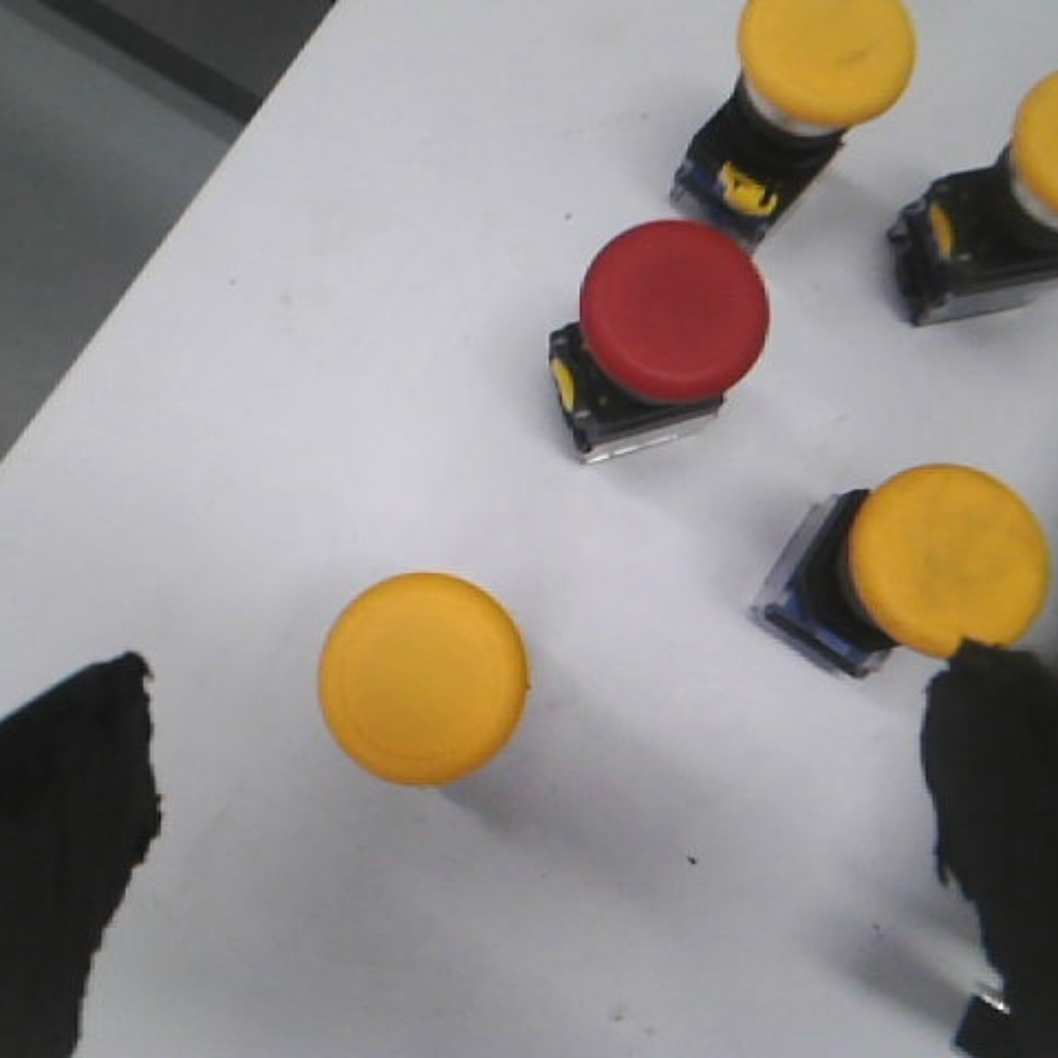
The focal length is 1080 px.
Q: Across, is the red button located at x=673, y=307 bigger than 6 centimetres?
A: no
